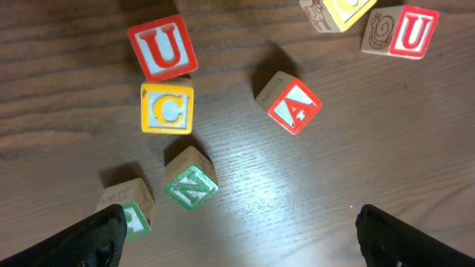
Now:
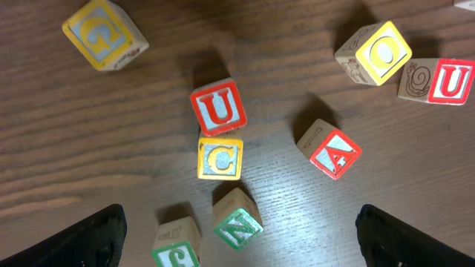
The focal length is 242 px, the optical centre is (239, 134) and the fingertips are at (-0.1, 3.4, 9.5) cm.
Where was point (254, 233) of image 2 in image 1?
[209, 193]
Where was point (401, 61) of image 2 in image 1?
[366, 5]
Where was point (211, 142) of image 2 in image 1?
[157, 90]
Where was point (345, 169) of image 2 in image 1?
[304, 124]
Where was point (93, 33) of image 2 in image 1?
out of view
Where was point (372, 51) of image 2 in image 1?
out of view
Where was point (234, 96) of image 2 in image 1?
[182, 34]
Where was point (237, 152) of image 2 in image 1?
[187, 101]
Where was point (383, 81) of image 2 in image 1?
[346, 26]
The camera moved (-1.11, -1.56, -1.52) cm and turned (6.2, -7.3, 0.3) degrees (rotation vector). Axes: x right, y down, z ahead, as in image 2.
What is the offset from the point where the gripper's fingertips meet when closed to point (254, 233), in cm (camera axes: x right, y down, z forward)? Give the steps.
In image 1: (209, 193)
Lens distortion: small
With the camera's turn undone = (209, 193) rotated by (-6.2, 7.3, -0.3) degrees = (240, 221)
Shift in x = 240 - 254 = -14 px
Pixels from centre = 240 - 239 = 1 px
Depth = (focal length · move right - pixels from centre · move ahead) / shift = (242 · (-1.11) - 1 · (-1.52)) / (-14) = (-268.62 - (-1.52)) / (-14) = -267.1 / (-14) = 19.1 cm
Right of the camera = (x - centre x) · depth / focal length = (254 - 239) · 19.1 / 242 = 1.2 cm
Down from the camera = (y - centre y) · depth / focal length = (233 - 134) · 19.1 / 242 = 7.8 cm
Offset = (right, down, depth) - fingertips = (1.2, 7.8, 19.1) - (-0.1, 3.4, 9.5) = (1.3, 4.4, 9.6) cm
Is that point where the fingertips would close? no
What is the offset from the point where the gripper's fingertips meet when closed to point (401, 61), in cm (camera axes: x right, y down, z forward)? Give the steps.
In image 1: (366, 5)
Lens distortion: small
With the camera's turn undone = (366, 5) rotated by (-6.2, 7.3, -0.3) degrees = (400, 28)
Shift in y = 28 - 61 = -33 px
Pixels from centre = 28 - 134 = -106 px
Depth = (focal length · move down - pixels from centre · move ahead) / shift = (242 · (-1.56) - (-106) · (-1.52)) / (-33) = (-377.52 - 161.12) / (-33) = -538.64 / (-33) = 16.3 cm
Right of the camera ≈ 11.1 cm
Down from the camera ≈ -5.0 cm
Offset = (right, down, depth) - fingertips = (11.1, -5.0, 16.3) - (-0.1, 3.4, 9.5) = (11.2, -8.4, 6.8) cm
Is that point where the fingertips would close? no
